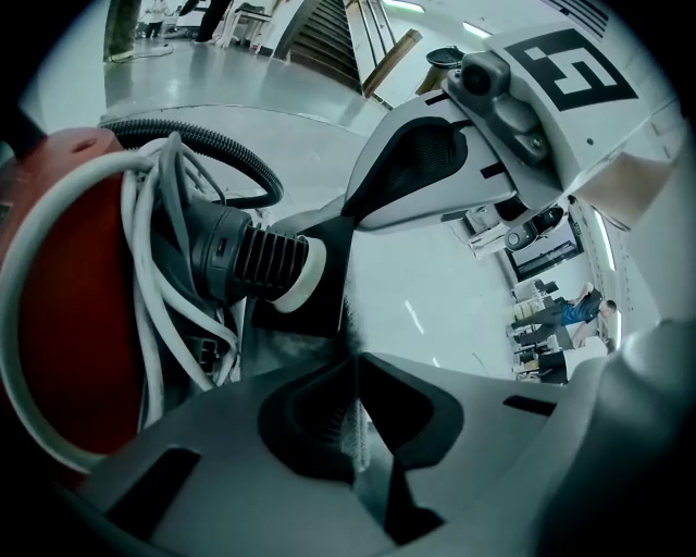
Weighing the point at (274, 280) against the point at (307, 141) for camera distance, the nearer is the point at (274, 280).
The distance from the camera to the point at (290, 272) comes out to 98 mm.
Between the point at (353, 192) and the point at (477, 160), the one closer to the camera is the point at (477, 160).
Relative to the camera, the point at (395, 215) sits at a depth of 95 mm.
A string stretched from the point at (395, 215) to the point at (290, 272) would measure 73 mm.
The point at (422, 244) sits 1084 mm from the camera.
